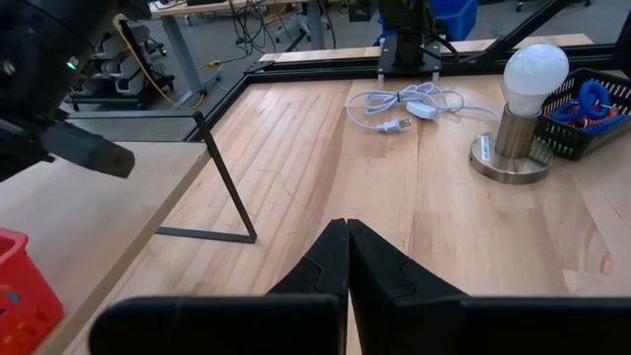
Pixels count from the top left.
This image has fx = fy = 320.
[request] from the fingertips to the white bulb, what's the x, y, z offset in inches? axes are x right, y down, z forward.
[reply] (8.8, -5.5, 8.8)
